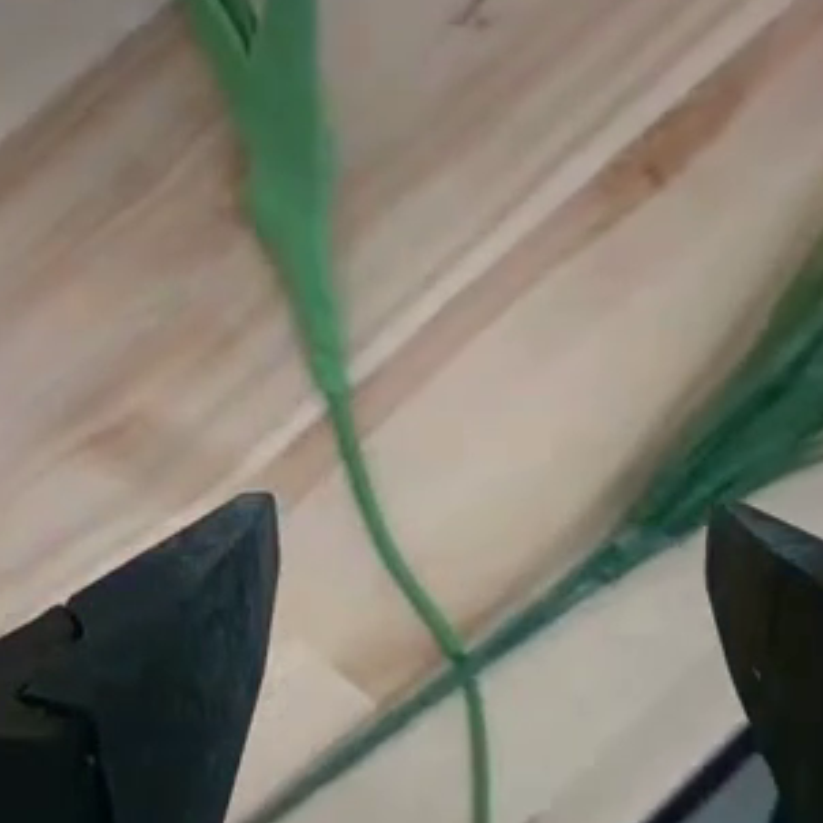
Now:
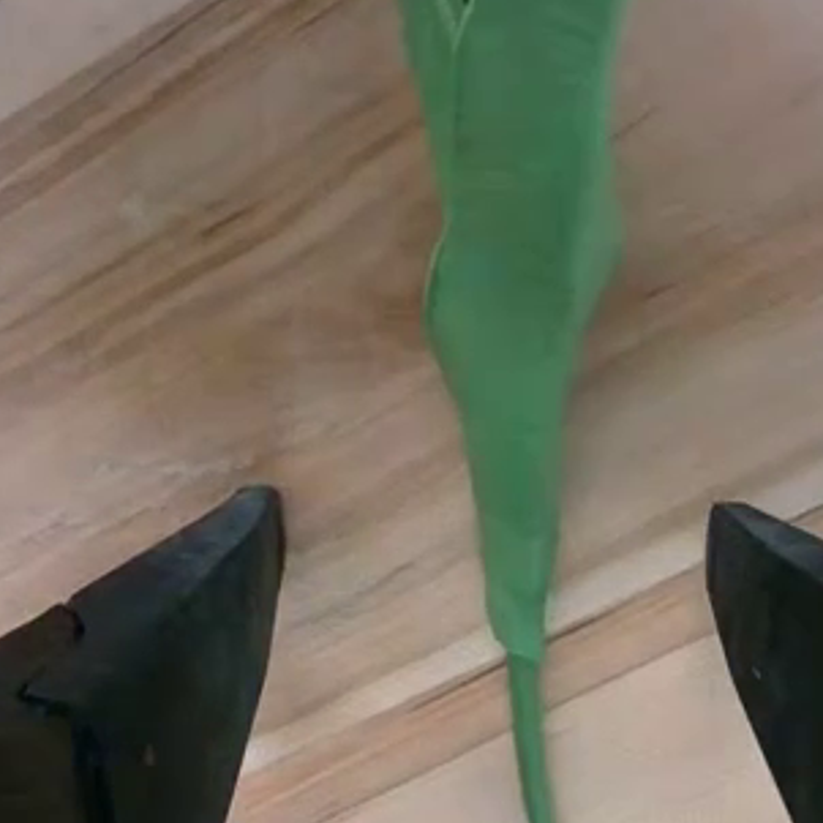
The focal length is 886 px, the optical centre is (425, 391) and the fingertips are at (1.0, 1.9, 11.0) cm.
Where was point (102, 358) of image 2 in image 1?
[70, 269]
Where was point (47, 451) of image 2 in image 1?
[46, 331]
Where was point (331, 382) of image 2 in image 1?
[202, 257]
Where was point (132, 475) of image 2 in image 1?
[98, 337]
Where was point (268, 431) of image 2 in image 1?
[173, 293]
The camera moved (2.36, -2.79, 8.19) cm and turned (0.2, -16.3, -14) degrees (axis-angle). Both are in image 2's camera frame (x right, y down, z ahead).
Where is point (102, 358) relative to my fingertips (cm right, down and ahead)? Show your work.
Match in image 1: (70, 269)
Lens distortion: small
Without the rotation = (70, 269) rotated by (-0.2, 16.3, 14) degrees = (373, 232)
Disparity in x = 373 − 102 = 271 px
Pixels from centre = 373 − 425 = -52 px
Depth = (focal length × move right − pixels from centre × move ahead) / disparity = (886 × 2.36 − (-52) × 8.19) / 271 = (2090.96 − (-425.88)) / 271 = 2516.84 / 271 = 9.3 cm
Right of the camera = (x − centre x) × depth / focal length = (102 − 425) × 9.3 / 886 = -3.4 cm
Down from the camera = (y − centre y) × depth / focal length = (358 − 391) × 9.3 / 886 = -0.3 cm
Offset = (right, down, depth) − fingertips = (-3.4, -0.3, 9.3) − (1.0, 1.9, 11.0) = (-4.4, -2.2, -1.7) cm
Between the fingers? no
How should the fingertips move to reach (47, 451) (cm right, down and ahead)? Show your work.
Match in image 1: (46, 331)
Lens distortion: small
Without the rotation = (46, 331) rotated by (-0.2, 16.3, 14) degrees = (339, 284)
Disparity in x = 339 − 47 = 292 px
Pixels from centre = 339 − 425 = -86 px
Depth = (focal length × move right − pixels from centre × move ahead) / disparity = (886 × 2.36 − (-86) × 8.19) / 292 = (2090.96 − (-704.34)) / 292 = 2795.3 / 292 = 9.6 cm
Right of the camera = (x − centre x) × depth / focal length = (47 − 425) × 9.6 / 886 = -4.1 cm
Down from the camera = (y − centre y) × depth / focal length = (451 − 391) × 9.6 / 886 = 0.7 cm
Offset = (right, down, depth) − fingertips = (-4.1, 0.7, 9.6) − (1.0, 1.9, 11.0) = (-5.1, -1.2, -1.4) cm
Between the fingers? no
